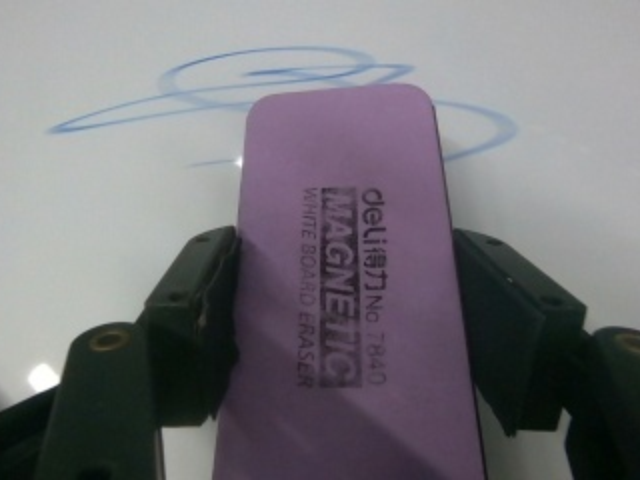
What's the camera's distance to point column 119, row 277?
13.5 centimetres
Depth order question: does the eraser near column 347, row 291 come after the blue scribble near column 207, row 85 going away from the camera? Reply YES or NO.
NO
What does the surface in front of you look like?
It is a smooth, glossy white surface, like a whiteboard, with blue marks on it.
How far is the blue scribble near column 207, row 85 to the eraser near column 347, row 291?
11.8 centimetres
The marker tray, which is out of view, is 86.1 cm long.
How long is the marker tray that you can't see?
The marker tray is 86.1 cm long.
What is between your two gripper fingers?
A purple eraser
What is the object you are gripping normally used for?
Wiping marker off a board
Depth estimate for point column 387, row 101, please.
9.9 centimetres
